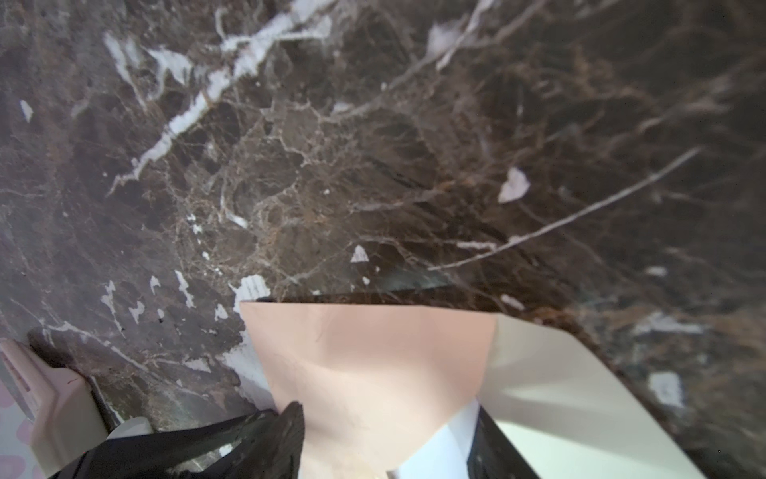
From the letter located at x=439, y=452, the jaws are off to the left as seen in the photo.
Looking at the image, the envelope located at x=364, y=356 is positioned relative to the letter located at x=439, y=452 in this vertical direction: up.
